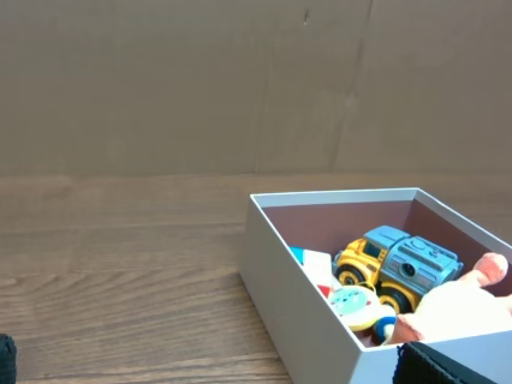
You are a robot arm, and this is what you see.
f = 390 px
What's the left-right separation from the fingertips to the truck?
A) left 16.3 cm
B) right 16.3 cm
B
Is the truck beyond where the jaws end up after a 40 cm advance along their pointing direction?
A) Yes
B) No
B
